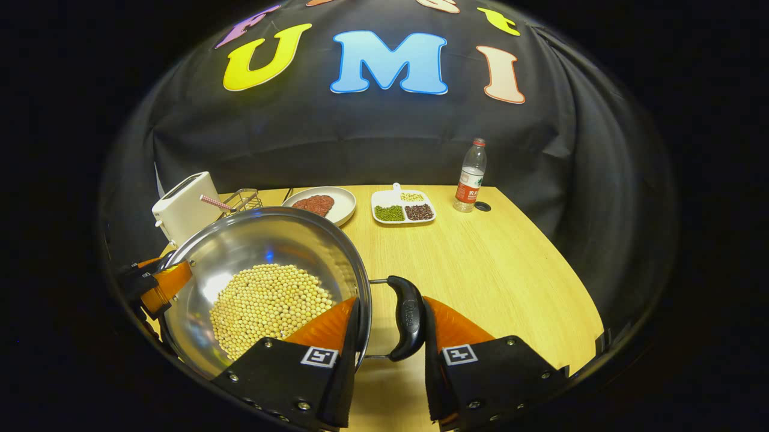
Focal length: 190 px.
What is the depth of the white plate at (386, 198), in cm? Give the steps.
Real size ≈ 16.4 cm
Edges: (371, 203), (431, 203)
Apparent size = 431 - 371 = 60 px
Depth = focal length × real size / apparent size = 190 × 16.4 / 60 = 51.9 cm
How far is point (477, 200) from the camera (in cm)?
57.1
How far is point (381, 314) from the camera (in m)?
0.267
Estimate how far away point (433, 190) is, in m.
0.625
